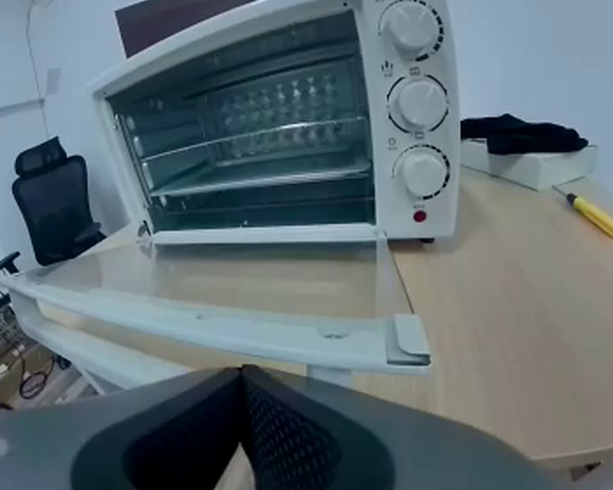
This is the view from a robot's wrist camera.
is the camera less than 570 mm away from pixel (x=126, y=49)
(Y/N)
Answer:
Y
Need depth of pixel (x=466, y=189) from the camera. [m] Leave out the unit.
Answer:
0.447
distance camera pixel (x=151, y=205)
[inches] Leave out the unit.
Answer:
13.8
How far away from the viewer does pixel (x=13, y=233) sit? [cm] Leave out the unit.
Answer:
102.6
